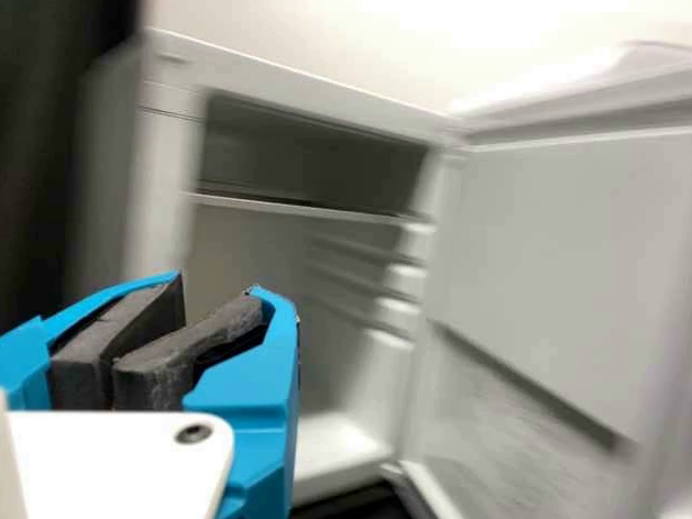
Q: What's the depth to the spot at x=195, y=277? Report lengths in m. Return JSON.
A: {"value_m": 0.360}
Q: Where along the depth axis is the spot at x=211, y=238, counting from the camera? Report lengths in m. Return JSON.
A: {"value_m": 0.361}
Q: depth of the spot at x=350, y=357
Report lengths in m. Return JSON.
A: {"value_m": 0.456}
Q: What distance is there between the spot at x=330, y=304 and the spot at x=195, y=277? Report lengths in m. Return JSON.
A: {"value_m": 0.128}
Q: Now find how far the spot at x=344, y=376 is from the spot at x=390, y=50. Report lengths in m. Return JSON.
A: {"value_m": 0.335}
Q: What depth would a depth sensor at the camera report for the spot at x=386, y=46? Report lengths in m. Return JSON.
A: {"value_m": 0.515}
